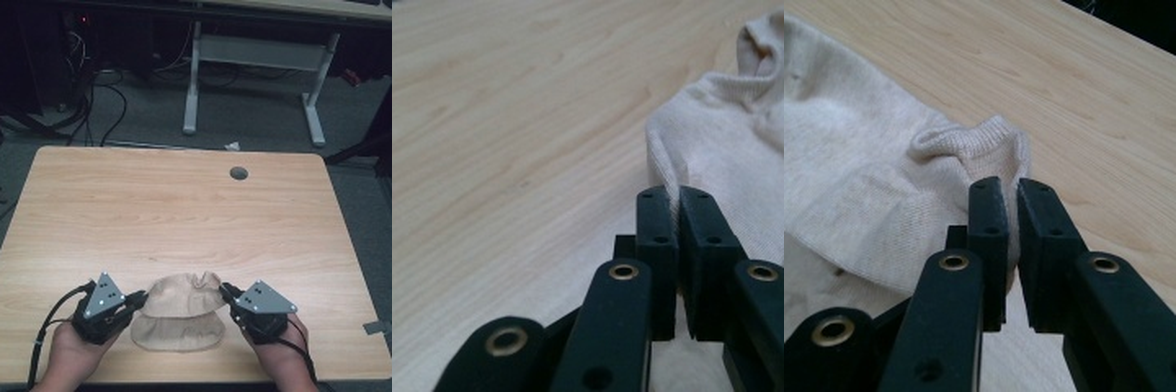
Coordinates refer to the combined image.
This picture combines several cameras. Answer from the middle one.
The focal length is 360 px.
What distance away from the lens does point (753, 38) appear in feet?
0.533

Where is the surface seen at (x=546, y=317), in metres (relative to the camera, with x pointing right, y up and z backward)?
(-0.020, -0.060, -0.178)

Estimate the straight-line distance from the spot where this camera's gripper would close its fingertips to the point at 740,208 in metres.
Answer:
0.028

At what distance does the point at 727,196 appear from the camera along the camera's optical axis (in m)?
0.121

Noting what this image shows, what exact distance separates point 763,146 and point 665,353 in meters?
0.104

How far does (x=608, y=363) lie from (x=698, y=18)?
41.3cm

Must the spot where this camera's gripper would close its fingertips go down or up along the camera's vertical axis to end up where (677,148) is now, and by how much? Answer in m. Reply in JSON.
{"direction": "up", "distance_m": 0.027}

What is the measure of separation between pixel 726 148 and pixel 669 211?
0.072 metres

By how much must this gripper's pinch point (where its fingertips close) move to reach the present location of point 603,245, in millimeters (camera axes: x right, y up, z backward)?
(-16, -20, -89)

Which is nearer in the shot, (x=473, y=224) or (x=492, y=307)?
(x=492, y=307)

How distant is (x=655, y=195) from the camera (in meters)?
0.098

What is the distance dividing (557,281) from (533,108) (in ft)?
0.506

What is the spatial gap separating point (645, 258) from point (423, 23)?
16.85 inches

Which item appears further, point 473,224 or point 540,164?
point 540,164

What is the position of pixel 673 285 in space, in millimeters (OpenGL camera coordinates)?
(19, -20, -76)

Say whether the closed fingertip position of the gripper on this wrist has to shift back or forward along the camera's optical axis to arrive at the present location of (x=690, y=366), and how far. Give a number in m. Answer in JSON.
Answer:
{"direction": "forward", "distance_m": 0.043}

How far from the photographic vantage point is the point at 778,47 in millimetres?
156

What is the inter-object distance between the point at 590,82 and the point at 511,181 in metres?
0.123

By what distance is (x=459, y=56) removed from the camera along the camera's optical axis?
35.3 cm

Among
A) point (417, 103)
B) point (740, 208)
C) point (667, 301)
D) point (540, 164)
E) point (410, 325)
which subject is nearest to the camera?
point (667, 301)

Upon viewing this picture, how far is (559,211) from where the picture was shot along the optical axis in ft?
0.719

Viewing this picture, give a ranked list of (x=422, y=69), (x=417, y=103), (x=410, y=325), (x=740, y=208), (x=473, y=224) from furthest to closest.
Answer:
(x=422, y=69) > (x=417, y=103) > (x=473, y=224) > (x=410, y=325) > (x=740, y=208)

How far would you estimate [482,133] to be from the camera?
27.5 cm

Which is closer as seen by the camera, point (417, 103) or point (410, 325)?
point (410, 325)

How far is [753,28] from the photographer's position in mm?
162

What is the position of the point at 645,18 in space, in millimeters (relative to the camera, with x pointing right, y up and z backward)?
(64, 195, -384)

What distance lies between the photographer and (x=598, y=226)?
0.210 meters
